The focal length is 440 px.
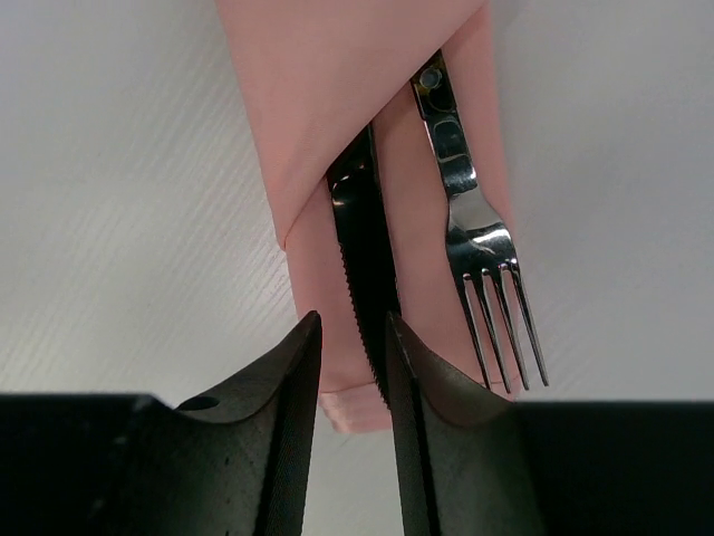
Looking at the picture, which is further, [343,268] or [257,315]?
[257,315]

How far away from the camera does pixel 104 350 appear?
0.192 meters

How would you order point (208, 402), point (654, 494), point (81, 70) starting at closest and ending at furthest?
point (654, 494) < point (208, 402) < point (81, 70)

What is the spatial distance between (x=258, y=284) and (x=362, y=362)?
0.174ft

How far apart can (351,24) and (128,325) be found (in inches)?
5.91

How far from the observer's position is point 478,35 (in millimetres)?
140

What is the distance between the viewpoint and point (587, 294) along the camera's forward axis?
0.574 ft

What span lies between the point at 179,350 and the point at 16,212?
0.283 feet

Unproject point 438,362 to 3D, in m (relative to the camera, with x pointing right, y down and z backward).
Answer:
(0.018, 0.021, -0.097)

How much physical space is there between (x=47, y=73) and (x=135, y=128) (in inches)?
1.46

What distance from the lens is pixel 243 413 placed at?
6.4 cm

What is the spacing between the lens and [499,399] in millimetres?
76

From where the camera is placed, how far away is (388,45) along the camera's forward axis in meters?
0.133

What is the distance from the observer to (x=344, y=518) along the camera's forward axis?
0.692 feet

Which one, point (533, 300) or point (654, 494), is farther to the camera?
point (533, 300)

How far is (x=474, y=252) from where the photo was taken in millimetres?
161

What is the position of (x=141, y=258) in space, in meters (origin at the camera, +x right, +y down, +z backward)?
(-0.090, -0.004, -0.180)
